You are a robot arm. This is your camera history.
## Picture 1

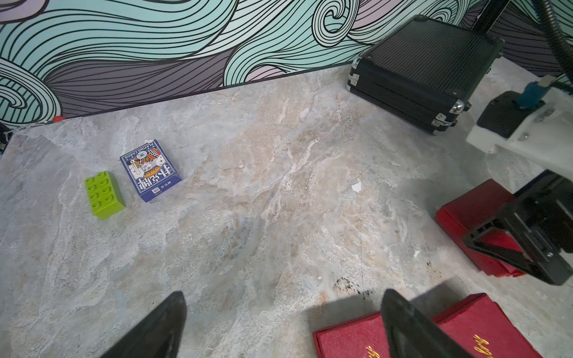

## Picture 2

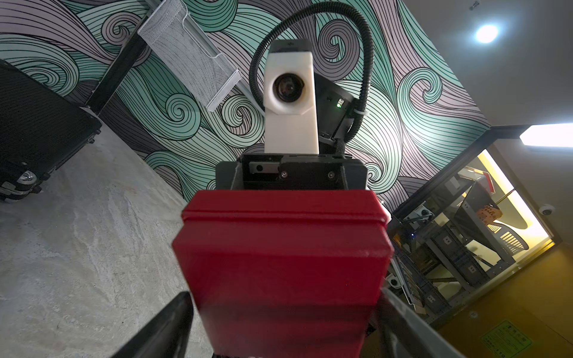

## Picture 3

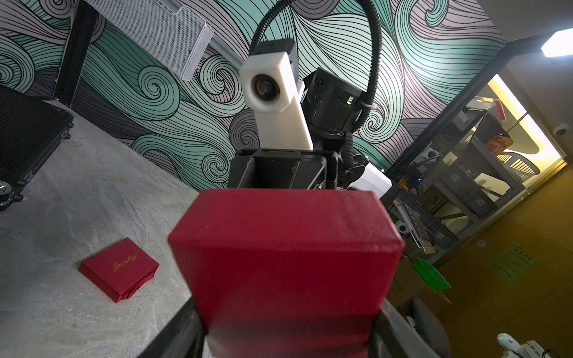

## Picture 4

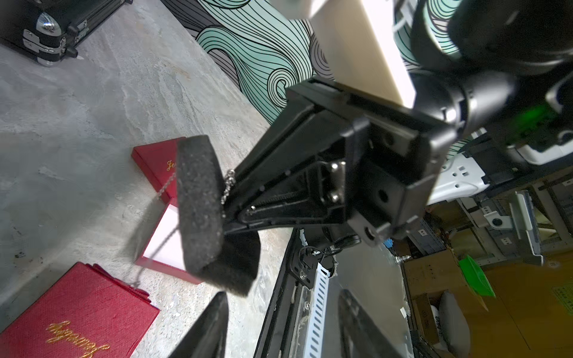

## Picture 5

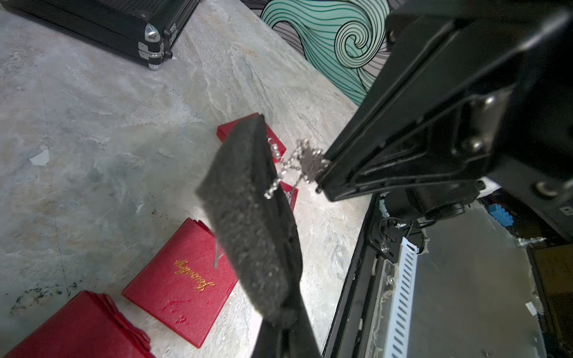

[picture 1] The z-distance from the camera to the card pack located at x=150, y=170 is 0.309 m.
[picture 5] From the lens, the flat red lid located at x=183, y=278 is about 0.201 m away.
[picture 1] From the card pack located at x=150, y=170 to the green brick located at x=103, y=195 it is 0.067 m.
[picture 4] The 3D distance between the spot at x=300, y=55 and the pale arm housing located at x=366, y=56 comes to 0.540 m.
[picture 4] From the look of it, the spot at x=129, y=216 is 0.253 m from the camera.
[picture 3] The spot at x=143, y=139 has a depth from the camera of 0.701 m.
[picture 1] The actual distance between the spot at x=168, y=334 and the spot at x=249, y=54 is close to 0.498 m.
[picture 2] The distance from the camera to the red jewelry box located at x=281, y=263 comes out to 0.083 m.
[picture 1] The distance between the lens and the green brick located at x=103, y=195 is 0.288 m.
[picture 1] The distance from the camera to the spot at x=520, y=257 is 0.201 m.
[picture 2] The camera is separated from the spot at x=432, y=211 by 0.667 m.
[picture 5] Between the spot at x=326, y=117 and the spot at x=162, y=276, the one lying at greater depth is the spot at x=326, y=117.
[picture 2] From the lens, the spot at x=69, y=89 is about 0.608 m away.
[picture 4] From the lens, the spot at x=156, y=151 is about 0.297 m away.
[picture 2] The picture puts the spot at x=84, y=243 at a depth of 0.377 m.
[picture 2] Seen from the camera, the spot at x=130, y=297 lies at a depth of 0.373 m.
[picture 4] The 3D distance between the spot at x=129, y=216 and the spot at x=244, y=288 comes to 0.231 m.
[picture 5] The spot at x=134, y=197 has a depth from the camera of 0.246 m.
